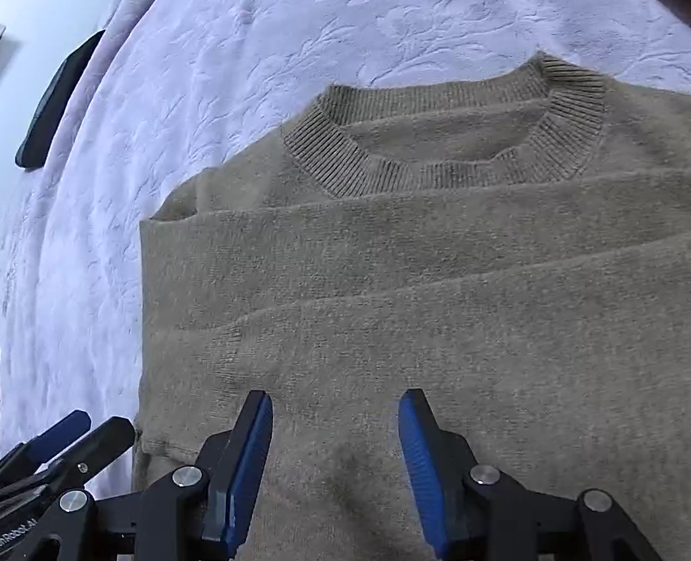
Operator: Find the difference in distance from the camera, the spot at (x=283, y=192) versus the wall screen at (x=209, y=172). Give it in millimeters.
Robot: I can't spot any wall screen.
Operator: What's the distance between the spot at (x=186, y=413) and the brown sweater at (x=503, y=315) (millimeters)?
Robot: distance from the spot at (x=186, y=413) to the brown sweater at (x=503, y=315) is roughly 157 millimetres
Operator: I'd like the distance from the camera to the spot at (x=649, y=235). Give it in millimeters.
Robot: The estimated depth of the spot at (x=649, y=235) from the camera is 105 millimetres.
